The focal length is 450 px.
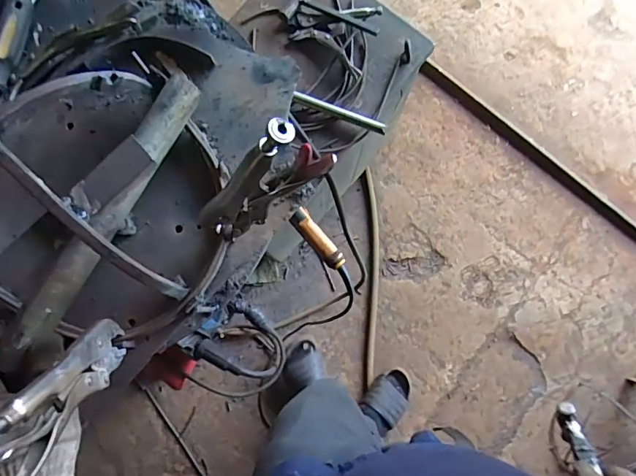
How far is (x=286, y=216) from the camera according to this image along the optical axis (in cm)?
42.7

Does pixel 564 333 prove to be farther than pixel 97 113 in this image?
Yes

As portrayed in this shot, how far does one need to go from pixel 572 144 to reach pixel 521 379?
0.685 meters

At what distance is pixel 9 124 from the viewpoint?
0.460 meters

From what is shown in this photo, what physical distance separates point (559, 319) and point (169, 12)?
1.191m

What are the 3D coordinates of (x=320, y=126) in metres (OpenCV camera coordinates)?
(0.005, -0.201, 0.806)

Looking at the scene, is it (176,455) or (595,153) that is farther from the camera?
(595,153)

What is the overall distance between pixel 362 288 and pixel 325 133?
1.795 ft

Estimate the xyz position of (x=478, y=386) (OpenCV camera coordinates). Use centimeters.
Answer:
(43.0, 39.9, 119.9)

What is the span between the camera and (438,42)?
138.9 cm

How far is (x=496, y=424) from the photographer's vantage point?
1.177m

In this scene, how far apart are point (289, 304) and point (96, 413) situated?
57.1cm

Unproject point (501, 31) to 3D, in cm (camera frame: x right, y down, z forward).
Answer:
(57.9, -65.3, 140.9)

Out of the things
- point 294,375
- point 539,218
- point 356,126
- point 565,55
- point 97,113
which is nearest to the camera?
point 97,113

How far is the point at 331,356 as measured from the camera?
1203mm

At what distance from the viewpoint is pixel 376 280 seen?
1237mm

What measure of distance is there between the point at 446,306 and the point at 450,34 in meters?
0.840

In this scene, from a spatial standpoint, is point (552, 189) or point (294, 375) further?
point (552, 189)

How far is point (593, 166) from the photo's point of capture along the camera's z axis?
4.229 ft

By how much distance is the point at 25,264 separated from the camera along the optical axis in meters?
0.333

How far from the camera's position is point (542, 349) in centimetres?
120.6

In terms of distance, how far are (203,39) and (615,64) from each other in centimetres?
143.9

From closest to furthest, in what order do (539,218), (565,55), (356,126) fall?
(356,126), (539,218), (565,55)
